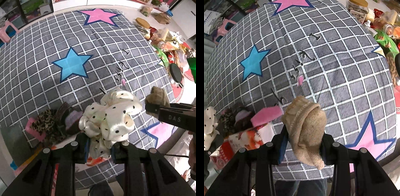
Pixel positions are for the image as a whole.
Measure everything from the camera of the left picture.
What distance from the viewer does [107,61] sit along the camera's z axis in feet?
0.973

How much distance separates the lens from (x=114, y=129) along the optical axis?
7.5 centimetres

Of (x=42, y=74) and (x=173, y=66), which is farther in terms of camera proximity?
(x=173, y=66)

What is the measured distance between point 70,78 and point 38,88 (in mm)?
108

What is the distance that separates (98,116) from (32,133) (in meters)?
0.241

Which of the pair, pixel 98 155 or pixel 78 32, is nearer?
pixel 98 155

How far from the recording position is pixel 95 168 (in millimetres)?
229

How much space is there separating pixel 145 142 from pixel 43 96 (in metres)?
0.370

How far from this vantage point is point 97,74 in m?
0.285

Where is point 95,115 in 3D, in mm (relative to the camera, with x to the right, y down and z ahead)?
(-3, 17, 87)

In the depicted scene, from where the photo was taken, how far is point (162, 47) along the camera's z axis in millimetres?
481

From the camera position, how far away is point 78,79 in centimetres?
27.4

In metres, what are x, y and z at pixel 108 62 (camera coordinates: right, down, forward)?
(0.035, -0.120, 0.296)

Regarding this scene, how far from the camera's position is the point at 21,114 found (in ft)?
0.736

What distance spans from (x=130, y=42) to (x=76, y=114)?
357mm

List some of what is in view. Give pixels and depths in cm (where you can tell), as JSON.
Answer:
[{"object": "leopard-print scrunchie", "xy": [44, 122], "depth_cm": 19.7}, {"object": "grey checked cloth", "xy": [56, 90], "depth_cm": 25.8}, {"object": "pink stool", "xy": [3, 36]}]

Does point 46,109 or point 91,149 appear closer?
point 91,149

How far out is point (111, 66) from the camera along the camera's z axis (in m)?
0.296
